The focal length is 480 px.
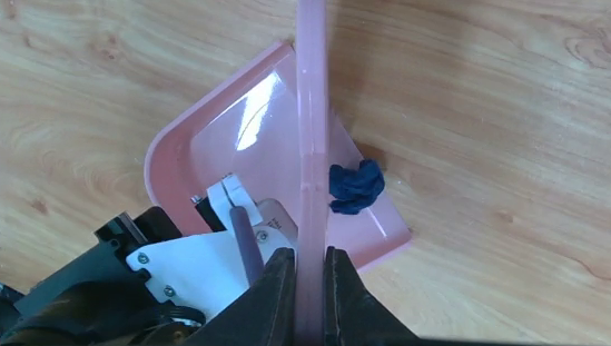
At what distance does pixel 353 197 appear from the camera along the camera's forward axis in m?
0.286

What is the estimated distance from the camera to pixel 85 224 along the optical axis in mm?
401

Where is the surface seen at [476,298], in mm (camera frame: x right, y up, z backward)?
(109, -80, -297)

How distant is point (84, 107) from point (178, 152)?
0.285ft

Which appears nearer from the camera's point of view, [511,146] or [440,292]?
[511,146]

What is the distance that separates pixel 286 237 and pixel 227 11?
5.95 inches

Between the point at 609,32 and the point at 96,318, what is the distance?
270mm

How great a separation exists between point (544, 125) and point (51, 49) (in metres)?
0.330

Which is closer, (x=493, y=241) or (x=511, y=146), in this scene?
(x=511, y=146)

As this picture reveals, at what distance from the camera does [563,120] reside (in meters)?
0.246

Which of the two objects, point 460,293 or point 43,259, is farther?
point 43,259

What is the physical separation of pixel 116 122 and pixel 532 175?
28.0cm

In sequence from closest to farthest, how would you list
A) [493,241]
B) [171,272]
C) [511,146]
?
[171,272] → [511,146] → [493,241]

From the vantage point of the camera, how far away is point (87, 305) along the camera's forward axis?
0.695 feet

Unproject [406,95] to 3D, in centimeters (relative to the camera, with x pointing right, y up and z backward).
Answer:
(5.7, 4.3, -27.0)

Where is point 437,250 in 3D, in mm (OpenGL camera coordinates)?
(83, -49, -295)

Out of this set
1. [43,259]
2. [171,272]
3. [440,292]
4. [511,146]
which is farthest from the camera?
[43,259]

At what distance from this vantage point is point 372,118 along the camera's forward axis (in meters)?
0.282

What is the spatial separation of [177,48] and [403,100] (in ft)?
0.487

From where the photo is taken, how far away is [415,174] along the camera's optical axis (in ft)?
0.931

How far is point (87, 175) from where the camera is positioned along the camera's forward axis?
380 millimetres

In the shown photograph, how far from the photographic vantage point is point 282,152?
308 millimetres

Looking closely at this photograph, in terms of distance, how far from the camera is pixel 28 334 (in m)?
0.192
